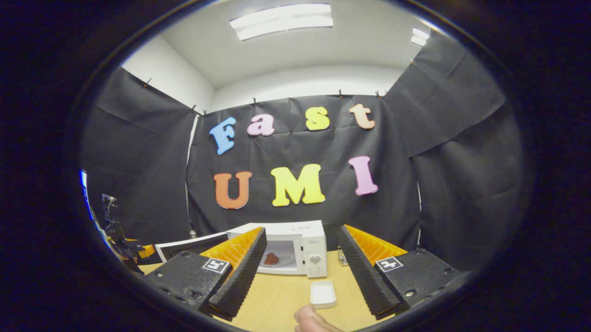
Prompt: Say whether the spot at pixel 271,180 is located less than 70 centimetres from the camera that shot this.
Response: no

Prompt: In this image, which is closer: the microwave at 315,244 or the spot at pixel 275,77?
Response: the microwave at 315,244

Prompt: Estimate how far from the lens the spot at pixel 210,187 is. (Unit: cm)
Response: 96.4 centimetres

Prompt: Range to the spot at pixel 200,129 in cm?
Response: 105.9 centimetres

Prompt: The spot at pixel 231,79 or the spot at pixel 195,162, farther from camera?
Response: the spot at pixel 231,79

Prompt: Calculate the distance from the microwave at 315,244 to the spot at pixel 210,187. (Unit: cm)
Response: 87.8 centimetres

